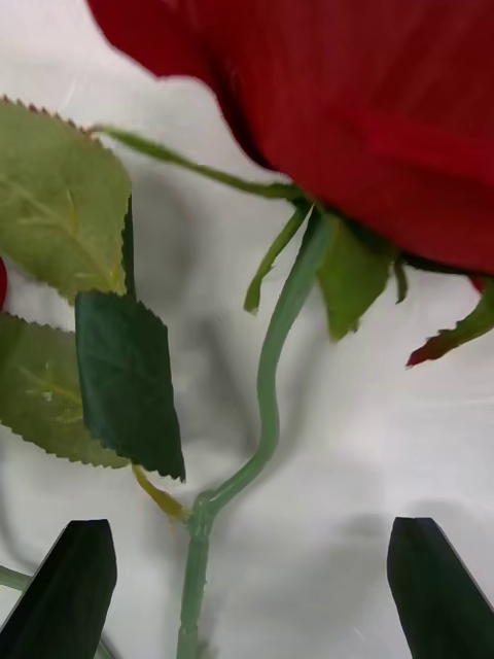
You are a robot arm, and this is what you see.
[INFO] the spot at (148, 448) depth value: 8 cm
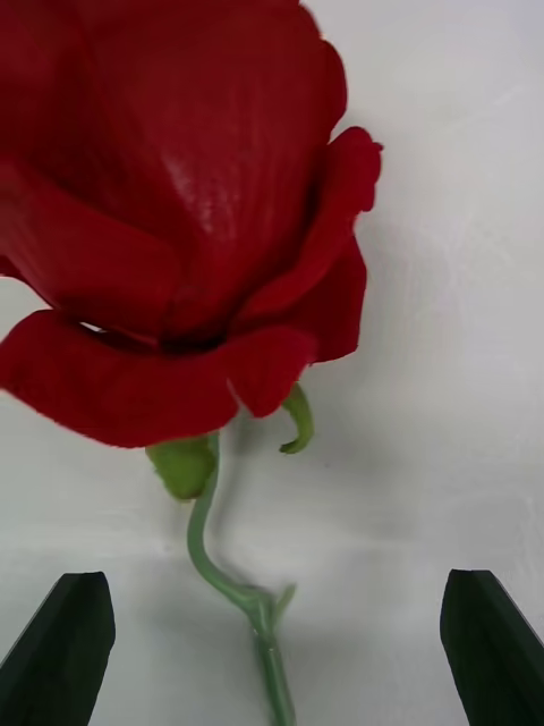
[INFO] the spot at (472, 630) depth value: 9 cm
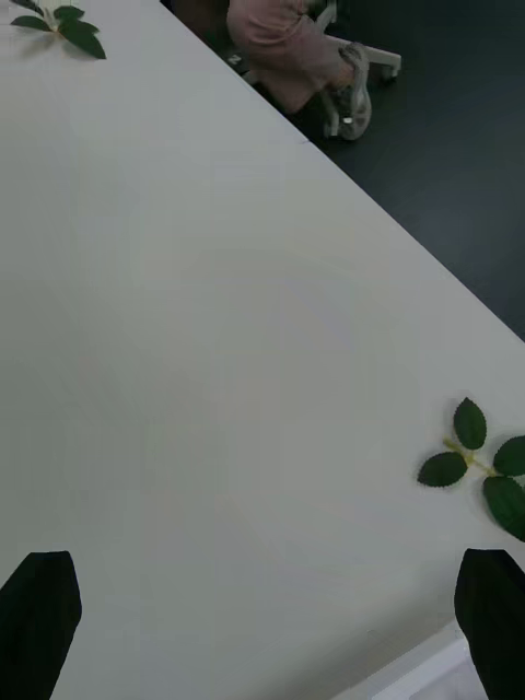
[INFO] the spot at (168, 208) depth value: 50 cm
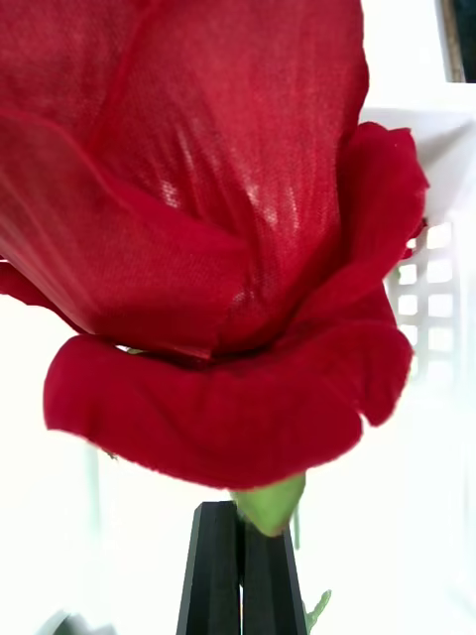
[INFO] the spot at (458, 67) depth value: 35 cm
